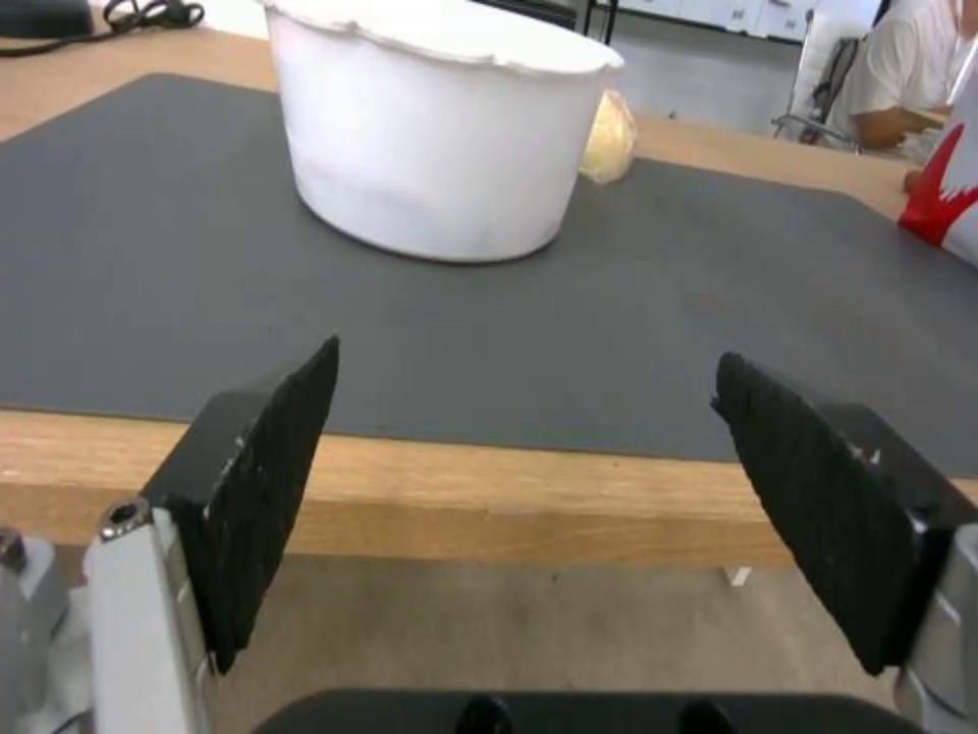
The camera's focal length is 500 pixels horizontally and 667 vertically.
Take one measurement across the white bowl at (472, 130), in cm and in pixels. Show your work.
Actual span ≈ 18.0 cm
Edges: (286, 130), (589, 130)
Span in pixels = 589 − 286 = 303 px
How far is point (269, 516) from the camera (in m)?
0.093
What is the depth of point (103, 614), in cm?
6.2
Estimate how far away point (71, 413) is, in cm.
17.8
